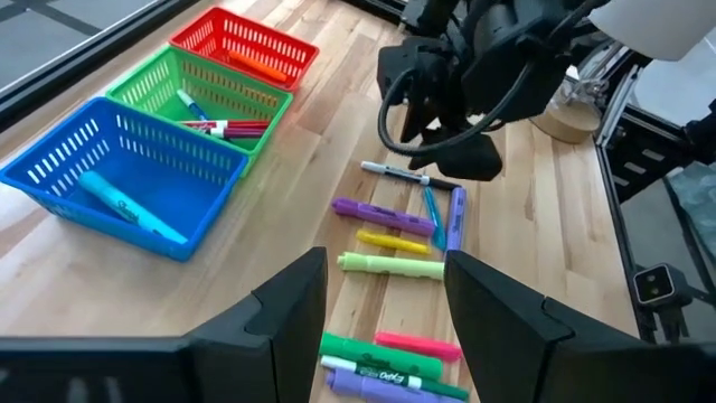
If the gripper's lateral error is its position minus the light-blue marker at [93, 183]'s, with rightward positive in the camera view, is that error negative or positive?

positive

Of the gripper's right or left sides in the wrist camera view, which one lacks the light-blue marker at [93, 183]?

right

